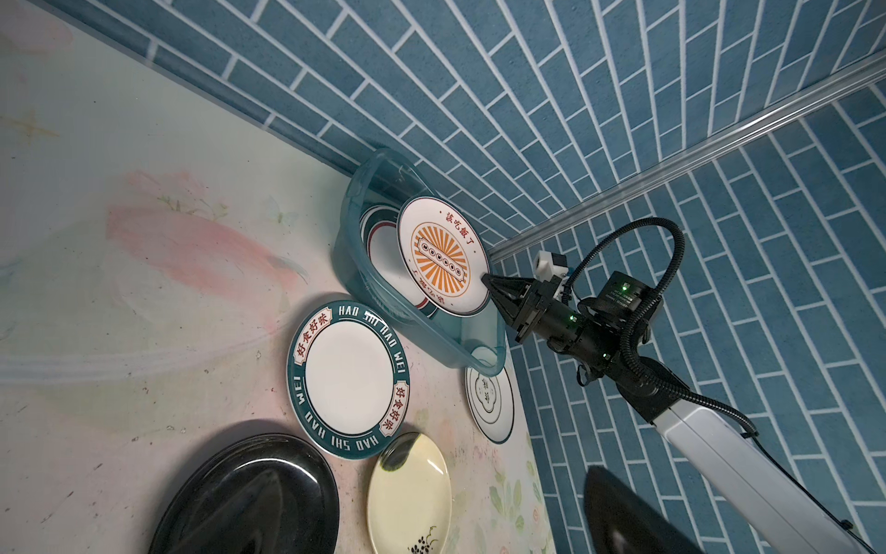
Advancing 13 cm: do the gripper fingertips pass the cream plate at (410, 489)? True or false? false
In this view, are the fingertips located to the left of the cream plate at (410, 489)? True or false? false
Looking at this shot, is the lettered plate at (346, 362) on the right side of the fingertips? True or false? false
To decrease the distance from the cream plate at (410, 489), which vertical direction in the image should the gripper take? down
Relative to where the lettered plate at (346, 362) is in the frame, is the cream plate at (410, 489) up or down? down
